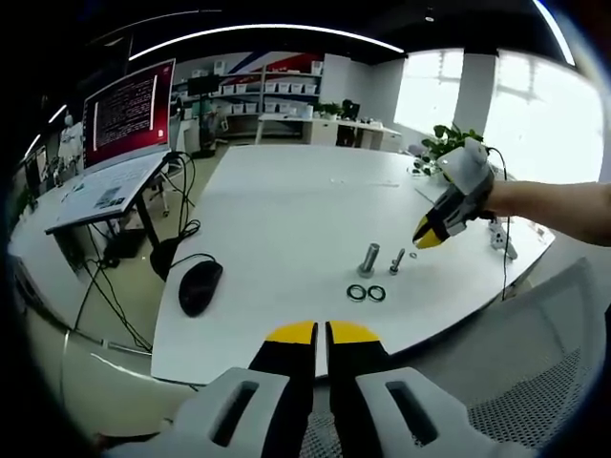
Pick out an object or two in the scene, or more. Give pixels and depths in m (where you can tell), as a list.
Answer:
- thin stud (396, 260)
- black mouse (199, 286): 0.275 m
- bolt (369, 258): 0.352 m
- white table (285, 201): 0.573 m
- laptop (124, 114)

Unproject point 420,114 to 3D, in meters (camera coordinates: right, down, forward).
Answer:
(1.892, -2.166, 2.878)

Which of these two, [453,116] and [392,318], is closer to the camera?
[392,318]

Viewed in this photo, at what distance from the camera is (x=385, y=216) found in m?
0.568

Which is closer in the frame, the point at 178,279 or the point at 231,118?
the point at 178,279

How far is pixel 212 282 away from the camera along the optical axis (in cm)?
29.7

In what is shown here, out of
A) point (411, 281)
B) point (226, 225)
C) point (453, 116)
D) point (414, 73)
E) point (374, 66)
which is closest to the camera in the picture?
point (411, 281)

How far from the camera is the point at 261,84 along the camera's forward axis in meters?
3.979

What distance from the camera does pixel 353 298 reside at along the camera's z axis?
33.0 centimetres

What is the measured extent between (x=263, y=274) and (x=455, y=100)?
3.427 meters

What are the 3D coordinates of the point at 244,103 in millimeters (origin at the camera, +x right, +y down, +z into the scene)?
(-1845, -3315, 4194)

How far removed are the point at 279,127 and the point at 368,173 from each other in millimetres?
4651

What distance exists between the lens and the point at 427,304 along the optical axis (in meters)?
0.325

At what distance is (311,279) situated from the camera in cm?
35.9

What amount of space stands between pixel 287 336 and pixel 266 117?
336.5 cm

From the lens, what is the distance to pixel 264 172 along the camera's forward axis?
0.750 meters

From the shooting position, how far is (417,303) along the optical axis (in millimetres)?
328

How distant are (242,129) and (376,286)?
214.38 inches
